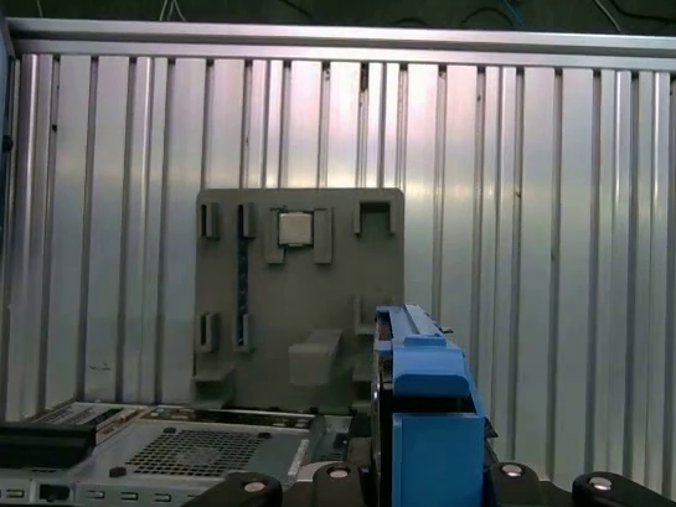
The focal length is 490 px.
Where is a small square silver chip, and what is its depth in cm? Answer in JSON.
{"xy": [294, 231], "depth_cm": 48.4}
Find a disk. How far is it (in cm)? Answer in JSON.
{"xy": [421, 404], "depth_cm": 11.8}
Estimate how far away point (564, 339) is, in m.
0.50
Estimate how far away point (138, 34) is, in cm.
50.4
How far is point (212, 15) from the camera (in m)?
1.36
